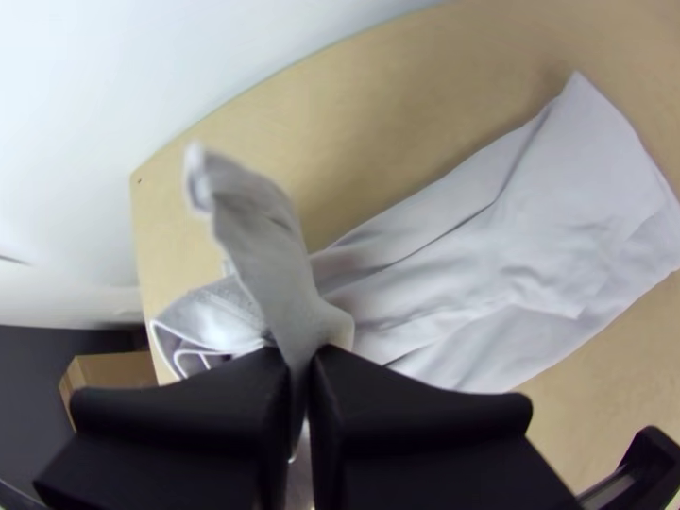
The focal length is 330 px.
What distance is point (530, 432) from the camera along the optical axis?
21.7 centimetres

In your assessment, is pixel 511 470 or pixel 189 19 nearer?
pixel 511 470

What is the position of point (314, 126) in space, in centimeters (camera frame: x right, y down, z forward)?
(-2.4, -13.8, 33.0)

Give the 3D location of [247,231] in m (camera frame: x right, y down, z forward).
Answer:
(-0.031, -0.008, 0.108)

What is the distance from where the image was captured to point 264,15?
0.28 m

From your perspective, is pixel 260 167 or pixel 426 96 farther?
pixel 260 167

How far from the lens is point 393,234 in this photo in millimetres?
274

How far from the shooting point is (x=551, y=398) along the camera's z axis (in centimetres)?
21.8

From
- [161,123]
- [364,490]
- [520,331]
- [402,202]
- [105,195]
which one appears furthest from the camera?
[105,195]

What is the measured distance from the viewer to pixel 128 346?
1.26 metres

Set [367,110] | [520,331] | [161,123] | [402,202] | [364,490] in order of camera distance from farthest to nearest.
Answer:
[161,123] → [367,110] → [402,202] → [520,331] → [364,490]

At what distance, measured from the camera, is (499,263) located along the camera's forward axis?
0.797 ft

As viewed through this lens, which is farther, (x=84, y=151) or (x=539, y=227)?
(x=84, y=151)

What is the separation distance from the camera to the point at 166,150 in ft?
1.30

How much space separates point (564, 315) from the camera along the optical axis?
0.725 feet

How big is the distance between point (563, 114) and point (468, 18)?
170mm

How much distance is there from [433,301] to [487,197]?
101 mm

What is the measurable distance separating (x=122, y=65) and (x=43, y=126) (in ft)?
0.44

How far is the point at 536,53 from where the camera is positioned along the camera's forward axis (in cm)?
26.7

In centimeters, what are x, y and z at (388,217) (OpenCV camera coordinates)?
(4.2, -3.2, 28.1)

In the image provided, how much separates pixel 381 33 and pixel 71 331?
1441 mm

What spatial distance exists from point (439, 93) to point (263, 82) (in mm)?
214

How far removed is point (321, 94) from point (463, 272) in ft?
0.79
